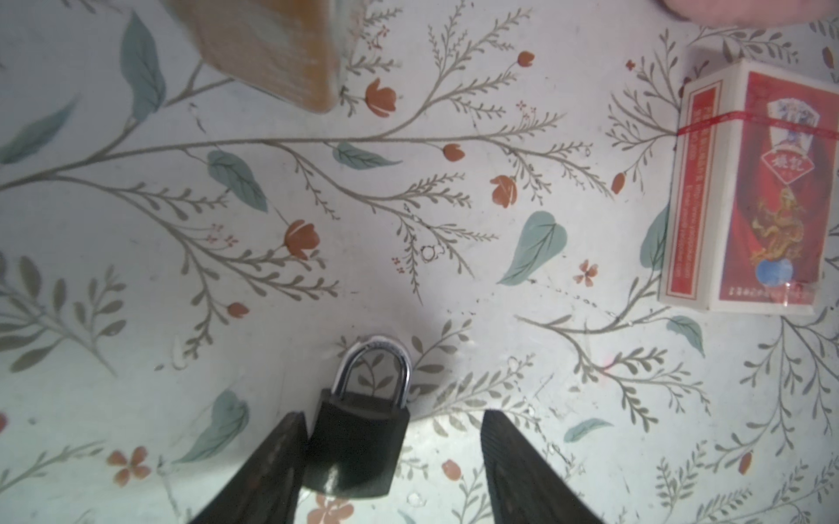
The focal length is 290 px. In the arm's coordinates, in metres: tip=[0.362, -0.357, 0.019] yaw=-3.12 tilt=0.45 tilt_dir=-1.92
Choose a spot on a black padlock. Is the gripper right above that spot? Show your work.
Black padlock: pixel (356, 439)
Going straight down, the gripper lands at: (391, 424)
Gap right in the image ≈ -0.011 m
Gap up in the image ≈ -0.003 m
Image right, in the arm's axes = (cos(yaw), sin(yaw)) = (cos(-3.12), sin(-3.12)) = (-1.000, -0.022)
Image up, in the arm's axes = (-sin(yaw), cos(yaw)) = (0.022, -1.000)
Move = gap right × image right + gap up × image up = -0.011 × (-1.000, -0.022) + (-0.003) × (0.022, -1.000) = (0.011, 0.003) m
Goal = tip + move = (0.362, -0.357) + (0.011, 0.003) = (0.373, -0.354) m
Distance to move = √(0.011² + 0.003²) = 0.011 m
Lined up (within 0.02 m)? 0.011 < 0.02, so yes
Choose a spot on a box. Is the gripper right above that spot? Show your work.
Box: pixel (715, 264)
Going straight down, the gripper lands at: (391, 424)
Gap right in the image ≈ 0.125 m
Gap up in the image ≈ 0.048 m
Image right, in the arm's axes = (cos(yaw), sin(yaw)) = (cos(-3.12), sin(-3.12)) = (-1.000, -0.022)
Image up, in the arm's axes = (-sin(yaw), cos(yaw)) = (0.022, -1.000)
Move = gap right × image right + gap up × image up = 0.125 × (-1.000, -0.022) + 0.048 × (0.022, -1.000) = (-0.124, -0.051) m
Goal = tip + move = (0.362, -0.357) + (-0.124, -0.051) = (0.238, -0.408) m
Distance to move = √((-0.124)² + (-0.051)²) = 0.134 m
Lined up (within 0.02 m)? 0.134 ≥ 0.02, so no
